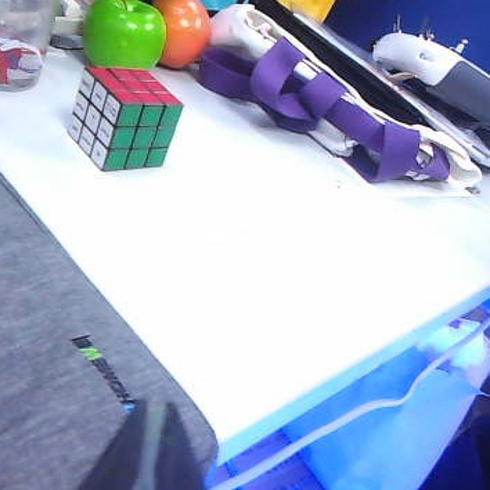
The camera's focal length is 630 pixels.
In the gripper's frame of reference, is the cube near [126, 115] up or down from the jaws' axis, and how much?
Down 110 millimeters.
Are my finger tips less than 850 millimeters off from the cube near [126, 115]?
Yes.
